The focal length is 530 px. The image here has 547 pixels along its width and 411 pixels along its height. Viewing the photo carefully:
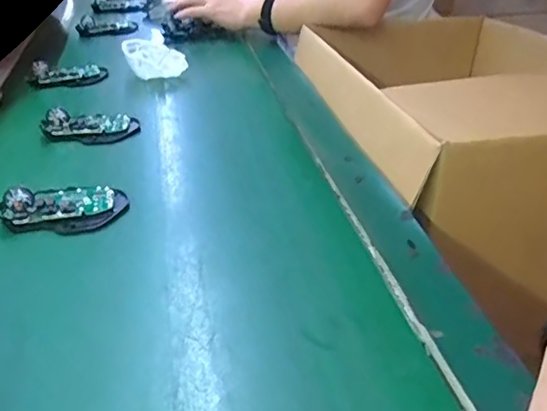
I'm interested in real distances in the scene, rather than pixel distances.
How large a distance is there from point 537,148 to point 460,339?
25.8 cm

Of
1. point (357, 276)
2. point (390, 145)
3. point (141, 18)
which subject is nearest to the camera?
point (357, 276)

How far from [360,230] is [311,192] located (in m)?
0.087

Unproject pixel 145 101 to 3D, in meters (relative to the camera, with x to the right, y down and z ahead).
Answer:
(-0.198, -0.161, 0.813)

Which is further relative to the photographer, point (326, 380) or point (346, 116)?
point (346, 116)

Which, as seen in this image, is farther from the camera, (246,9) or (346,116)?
(246,9)

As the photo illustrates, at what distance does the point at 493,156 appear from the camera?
52.6 cm

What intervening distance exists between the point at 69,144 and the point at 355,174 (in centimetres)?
35.7

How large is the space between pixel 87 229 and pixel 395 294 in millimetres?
286

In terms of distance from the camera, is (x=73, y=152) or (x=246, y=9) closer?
(x=73, y=152)

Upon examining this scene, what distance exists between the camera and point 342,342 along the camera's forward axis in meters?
0.374

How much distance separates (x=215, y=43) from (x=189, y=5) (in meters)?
0.097

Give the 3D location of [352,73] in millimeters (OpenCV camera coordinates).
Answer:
(110, -184, 736)

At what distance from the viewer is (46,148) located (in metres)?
0.660

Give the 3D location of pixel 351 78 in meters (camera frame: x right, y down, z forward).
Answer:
(0.108, -0.176, 0.731)

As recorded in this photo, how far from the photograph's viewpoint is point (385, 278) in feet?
1.430

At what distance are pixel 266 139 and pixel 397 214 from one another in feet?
0.707

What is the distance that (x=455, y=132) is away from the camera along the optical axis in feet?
2.404

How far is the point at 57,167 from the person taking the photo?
61.5cm

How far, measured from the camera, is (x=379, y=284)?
1.413 feet

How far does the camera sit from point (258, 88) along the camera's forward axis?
33.34 inches

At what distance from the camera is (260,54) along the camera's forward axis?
1050mm

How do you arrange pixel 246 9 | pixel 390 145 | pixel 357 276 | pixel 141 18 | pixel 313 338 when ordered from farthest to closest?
pixel 141 18 → pixel 246 9 → pixel 390 145 → pixel 357 276 → pixel 313 338
